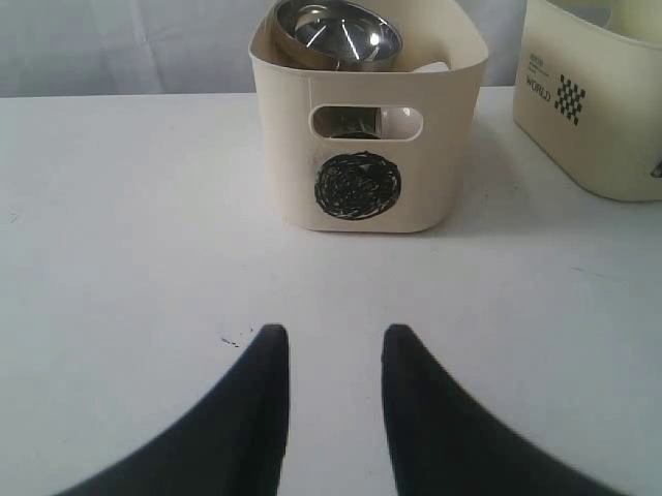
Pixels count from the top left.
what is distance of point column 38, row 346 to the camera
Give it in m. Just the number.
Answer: 0.329
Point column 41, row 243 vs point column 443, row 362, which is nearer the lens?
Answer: point column 443, row 362
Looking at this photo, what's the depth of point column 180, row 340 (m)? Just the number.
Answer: 0.333
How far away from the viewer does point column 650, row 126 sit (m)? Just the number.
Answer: 0.417
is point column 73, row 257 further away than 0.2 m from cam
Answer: yes
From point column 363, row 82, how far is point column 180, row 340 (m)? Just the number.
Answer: 0.207
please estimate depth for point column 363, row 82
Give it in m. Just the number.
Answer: 0.334
